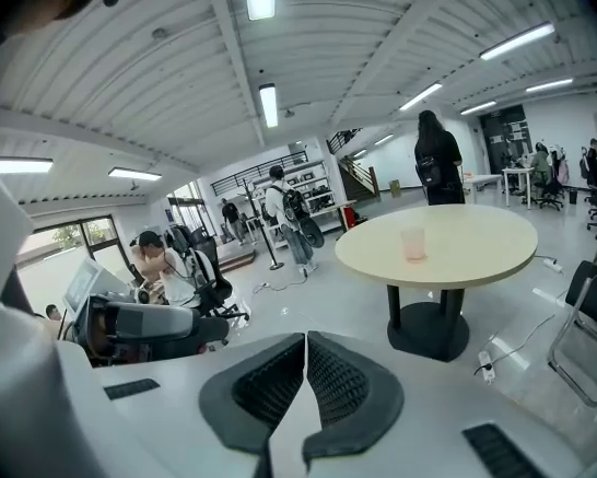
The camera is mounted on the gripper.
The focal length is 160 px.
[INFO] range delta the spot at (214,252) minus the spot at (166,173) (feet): -5.0
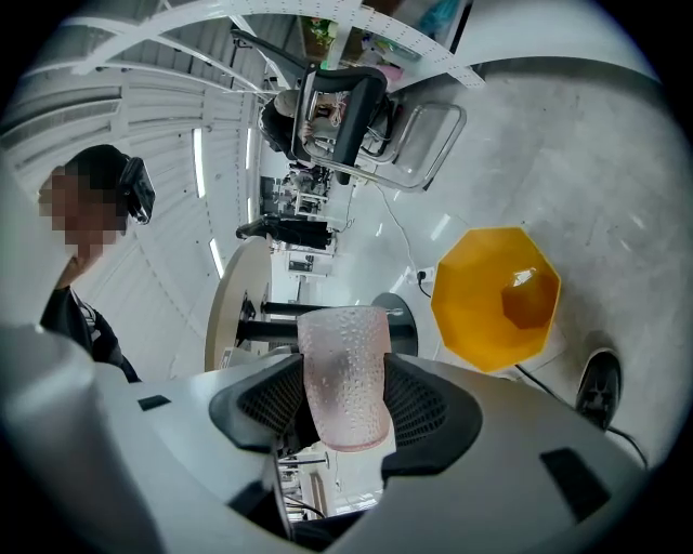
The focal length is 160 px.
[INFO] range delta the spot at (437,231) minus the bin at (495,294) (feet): 1.0
